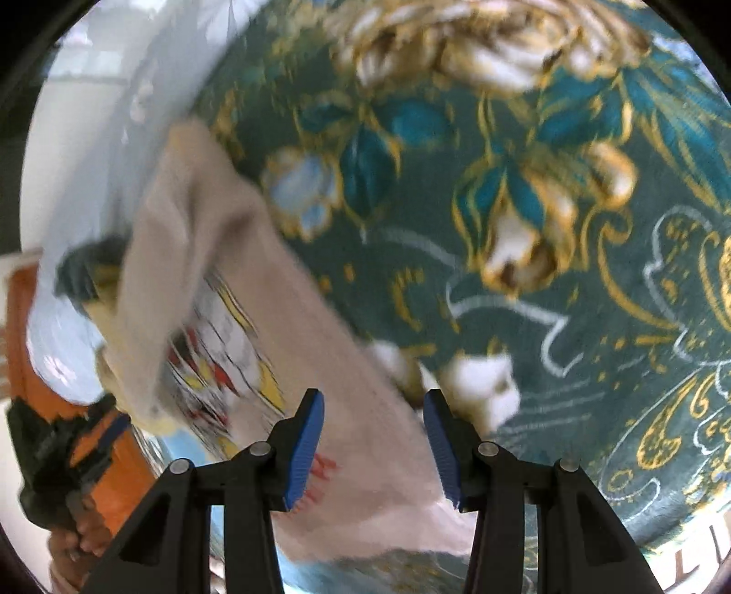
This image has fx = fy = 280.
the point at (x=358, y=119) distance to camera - 14 cm
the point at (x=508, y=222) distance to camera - 12 cm
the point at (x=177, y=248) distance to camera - 18 cm
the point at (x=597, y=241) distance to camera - 10 cm
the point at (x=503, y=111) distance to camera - 10 cm
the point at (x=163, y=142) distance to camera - 22 cm
